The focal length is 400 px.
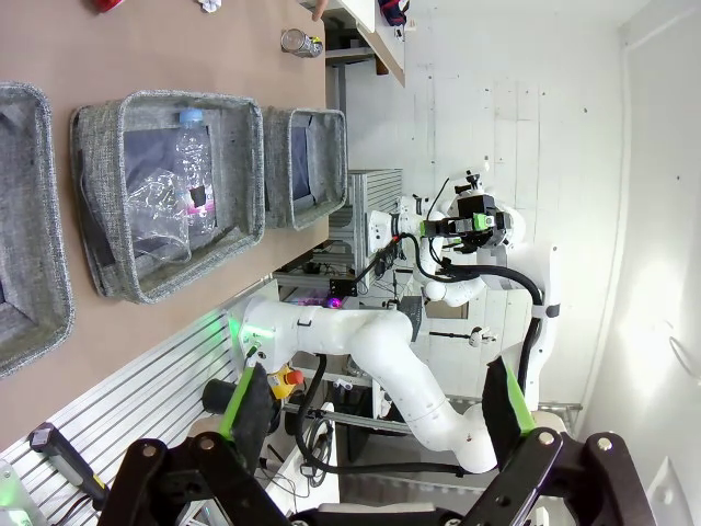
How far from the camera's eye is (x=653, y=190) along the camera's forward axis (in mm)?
2353

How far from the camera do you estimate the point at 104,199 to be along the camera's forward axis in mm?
327

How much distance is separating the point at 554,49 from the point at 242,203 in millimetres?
3526

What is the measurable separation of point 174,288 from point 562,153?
3.515 meters

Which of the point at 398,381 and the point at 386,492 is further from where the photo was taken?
the point at 386,492

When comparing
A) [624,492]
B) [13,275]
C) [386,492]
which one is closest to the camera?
[624,492]

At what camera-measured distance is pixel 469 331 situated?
3551mm

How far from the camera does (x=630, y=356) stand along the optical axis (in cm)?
255.6

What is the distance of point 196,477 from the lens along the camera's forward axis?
91mm

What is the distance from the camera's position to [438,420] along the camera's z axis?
2.597 feet

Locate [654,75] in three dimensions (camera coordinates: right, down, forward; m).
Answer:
(2.265, -1.470, 2.126)

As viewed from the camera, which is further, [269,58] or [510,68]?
[510,68]

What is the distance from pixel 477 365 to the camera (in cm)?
370.3

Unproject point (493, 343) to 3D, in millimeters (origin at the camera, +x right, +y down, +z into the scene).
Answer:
(1322, 709, 3608)

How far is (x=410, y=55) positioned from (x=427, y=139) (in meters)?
0.831

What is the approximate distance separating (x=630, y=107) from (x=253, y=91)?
137.69 inches

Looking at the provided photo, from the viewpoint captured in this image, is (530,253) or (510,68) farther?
(510,68)

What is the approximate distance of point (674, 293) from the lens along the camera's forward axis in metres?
1.965

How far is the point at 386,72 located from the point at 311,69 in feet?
8.840

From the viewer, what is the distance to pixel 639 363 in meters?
2.369

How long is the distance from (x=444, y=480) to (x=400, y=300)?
158.4 centimetres

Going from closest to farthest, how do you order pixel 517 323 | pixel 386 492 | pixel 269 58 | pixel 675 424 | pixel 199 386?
1. pixel 269 58
2. pixel 199 386
3. pixel 675 424
4. pixel 386 492
5. pixel 517 323

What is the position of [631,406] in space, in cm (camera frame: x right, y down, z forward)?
(207.5, 102.6, 235.4)
